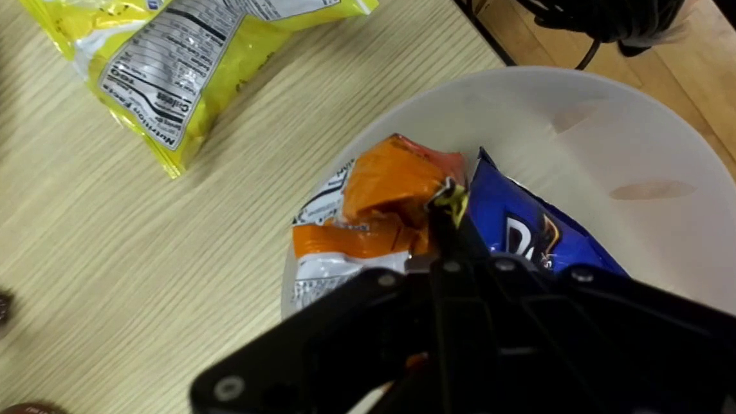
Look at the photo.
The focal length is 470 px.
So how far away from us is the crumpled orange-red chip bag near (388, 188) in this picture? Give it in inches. 6.6
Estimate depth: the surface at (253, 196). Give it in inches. 11.1
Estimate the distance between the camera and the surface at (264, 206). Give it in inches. 11.1
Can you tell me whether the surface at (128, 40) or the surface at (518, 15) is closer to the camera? surface at (128, 40)
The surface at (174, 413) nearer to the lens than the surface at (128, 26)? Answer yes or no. yes
